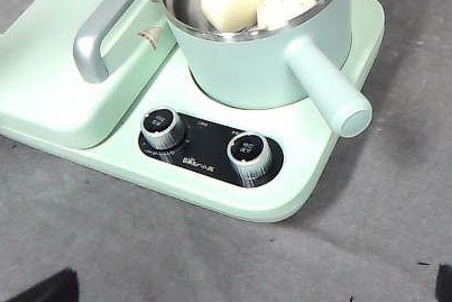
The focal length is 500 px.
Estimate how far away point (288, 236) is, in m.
0.425
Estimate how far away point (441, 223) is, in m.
0.406
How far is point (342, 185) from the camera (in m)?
0.442
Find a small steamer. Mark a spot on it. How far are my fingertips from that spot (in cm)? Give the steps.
Where the fingertips would meet: at (260, 284), depth ~ 12.3 cm
Small steamer: at (259, 63), depth ~ 38.8 cm
Ahead = object depth - fingertip depth = 38.8 - 12.3 = 26.5 cm
Right of the fingertips ~ 0.1 cm
Down from the fingertips ~ -10.6 cm
Straight-line distance = sqrt(ahead**2 + right**2 + down**2) = sqrt(26.5**2 + 0.1**2 + (-10.6)**2) = 28.5 cm
